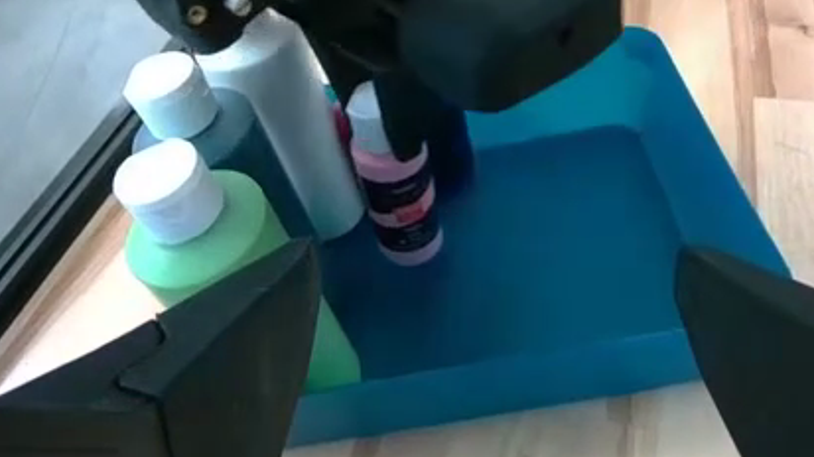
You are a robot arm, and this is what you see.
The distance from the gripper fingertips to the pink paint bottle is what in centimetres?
18.1
